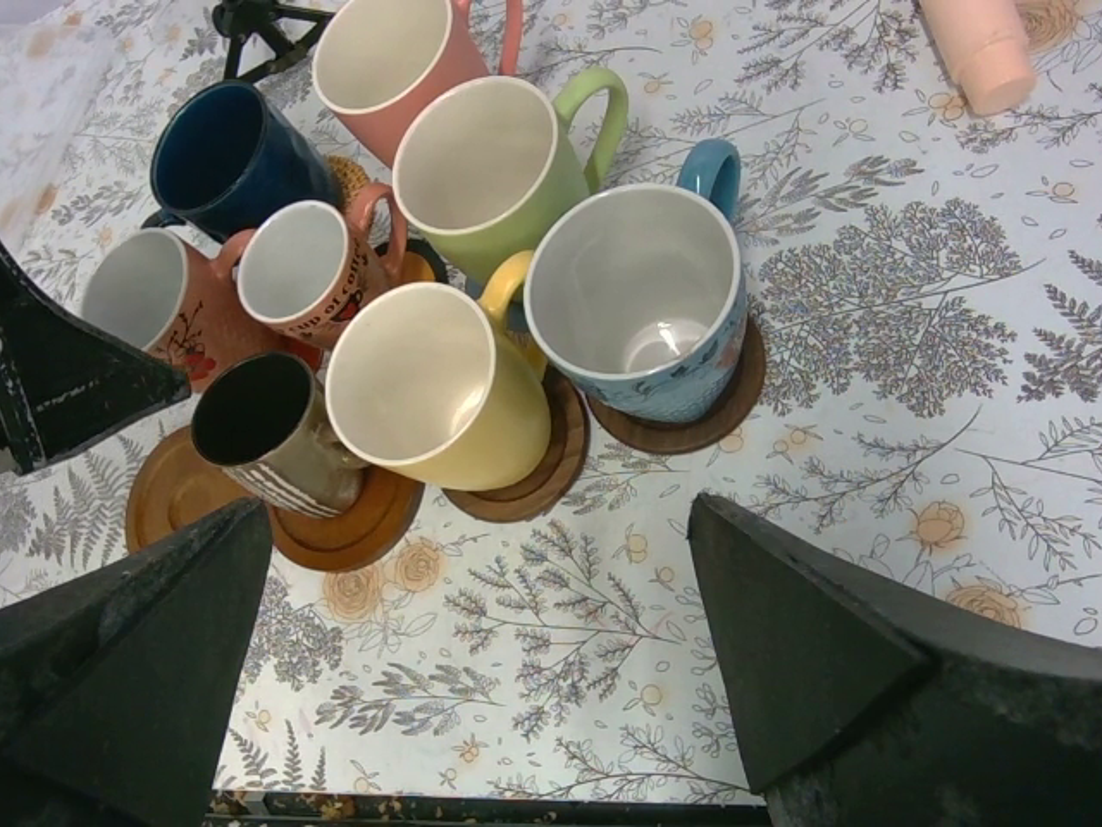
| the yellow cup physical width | 3.8 inches |
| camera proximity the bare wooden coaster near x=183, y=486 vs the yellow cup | the yellow cup |
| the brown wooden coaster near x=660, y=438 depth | 14.3 inches |
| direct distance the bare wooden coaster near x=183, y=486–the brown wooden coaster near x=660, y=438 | 12.1 inches |
